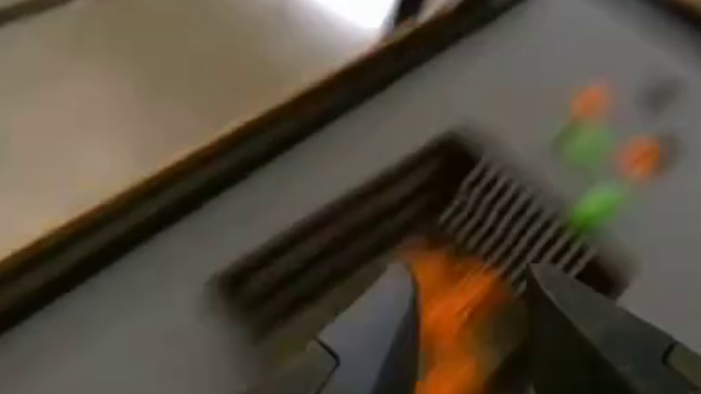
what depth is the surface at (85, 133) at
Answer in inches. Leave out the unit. 57.8
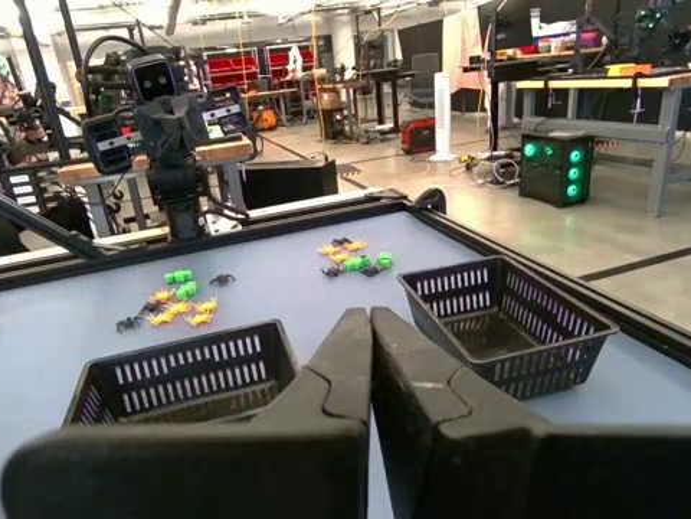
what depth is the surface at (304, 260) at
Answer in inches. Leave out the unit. 25.2
